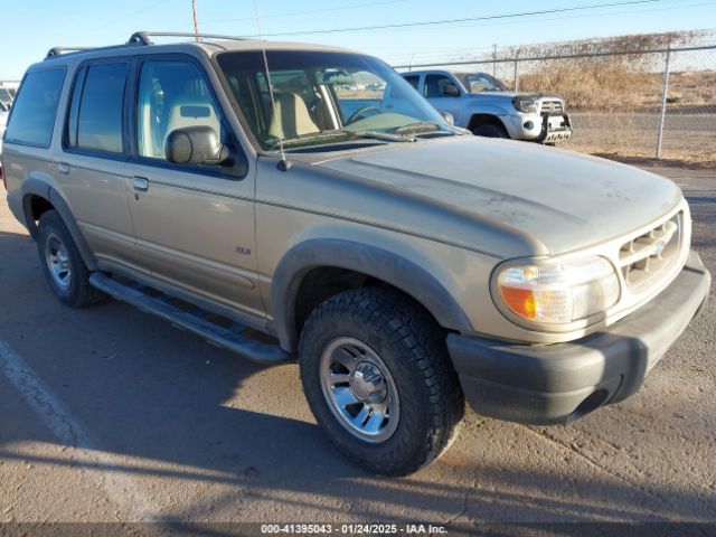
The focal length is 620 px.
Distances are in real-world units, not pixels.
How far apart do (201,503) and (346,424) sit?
29.1 inches

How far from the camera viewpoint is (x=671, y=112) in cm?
2367

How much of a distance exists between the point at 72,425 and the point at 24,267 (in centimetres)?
380

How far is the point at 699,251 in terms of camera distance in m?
5.79

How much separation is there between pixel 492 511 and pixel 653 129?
58.4 feet

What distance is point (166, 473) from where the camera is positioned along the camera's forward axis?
9.86 ft

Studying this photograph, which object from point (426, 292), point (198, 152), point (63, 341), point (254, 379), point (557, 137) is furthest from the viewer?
point (557, 137)

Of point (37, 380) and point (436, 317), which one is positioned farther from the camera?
point (37, 380)

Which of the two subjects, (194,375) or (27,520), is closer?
(27,520)

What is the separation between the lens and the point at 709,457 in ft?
9.58

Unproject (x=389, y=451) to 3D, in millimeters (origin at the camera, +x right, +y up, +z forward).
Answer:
(144, -826, 2816)

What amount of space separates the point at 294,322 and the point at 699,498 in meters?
1.97

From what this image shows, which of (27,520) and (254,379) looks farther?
(254,379)

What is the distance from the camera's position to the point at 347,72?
13.2 ft

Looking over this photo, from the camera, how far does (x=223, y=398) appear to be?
12.1ft

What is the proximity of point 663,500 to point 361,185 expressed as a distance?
186 centimetres

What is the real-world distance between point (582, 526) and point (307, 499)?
3.83ft

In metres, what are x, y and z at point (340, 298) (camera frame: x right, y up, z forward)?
(-0.08, -0.13, 2.84)

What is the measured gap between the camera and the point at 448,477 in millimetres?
2885

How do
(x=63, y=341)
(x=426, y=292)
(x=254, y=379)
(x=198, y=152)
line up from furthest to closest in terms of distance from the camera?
1. (x=63, y=341)
2. (x=254, y=379)
3. (x=198, y=152)
4. (x=426, y=292)

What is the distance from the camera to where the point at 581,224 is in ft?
7.89

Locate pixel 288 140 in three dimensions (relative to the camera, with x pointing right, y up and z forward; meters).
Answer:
(-0.37, 0.68, 3.32)

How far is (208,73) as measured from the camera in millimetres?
3359
